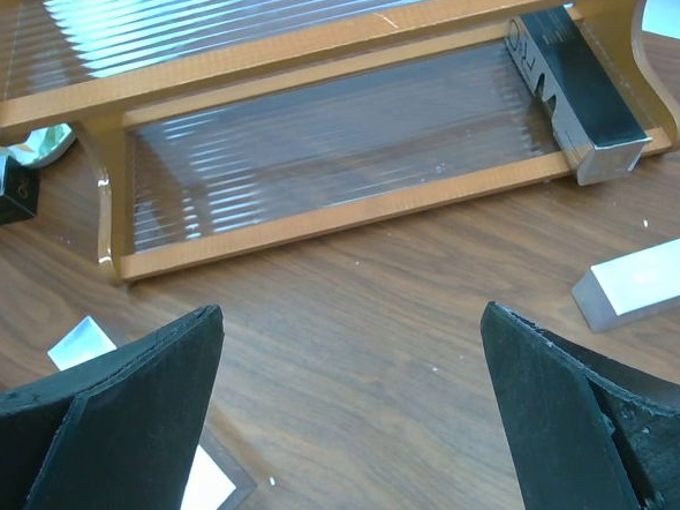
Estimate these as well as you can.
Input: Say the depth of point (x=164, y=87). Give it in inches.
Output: 10.6 inches
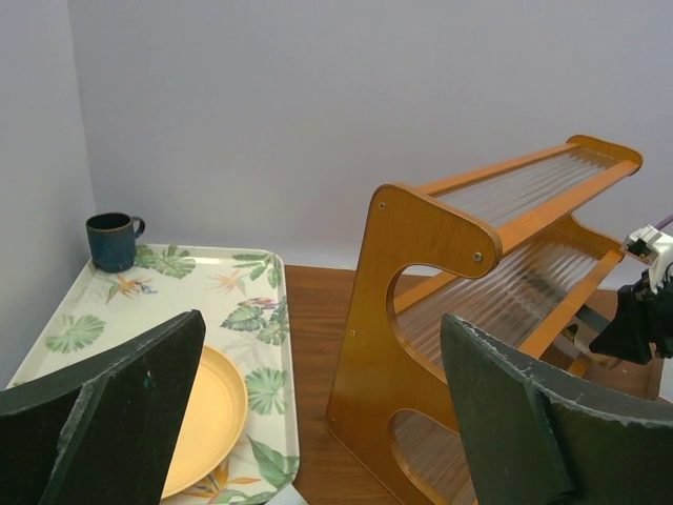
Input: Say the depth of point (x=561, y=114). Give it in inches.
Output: 27.0 inches
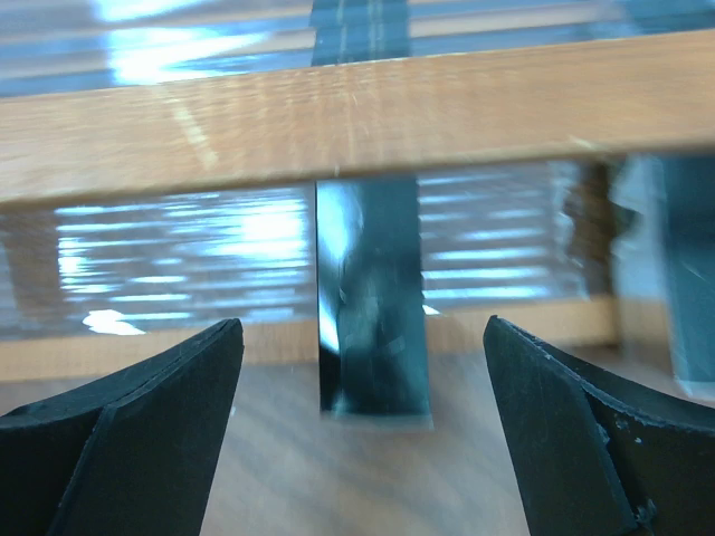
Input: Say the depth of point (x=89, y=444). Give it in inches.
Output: 2.7 inches
